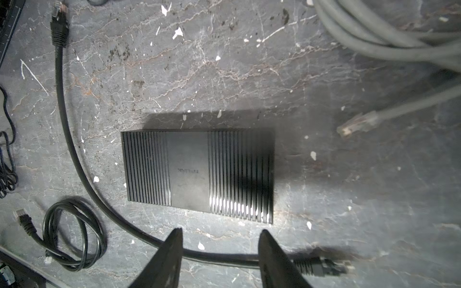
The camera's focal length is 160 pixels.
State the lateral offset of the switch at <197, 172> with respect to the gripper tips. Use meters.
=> Left: 0.018 m
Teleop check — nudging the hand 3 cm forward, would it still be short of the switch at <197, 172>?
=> Yes
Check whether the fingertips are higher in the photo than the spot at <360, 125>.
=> No
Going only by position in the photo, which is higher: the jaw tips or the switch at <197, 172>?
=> The switch at <197, 172>
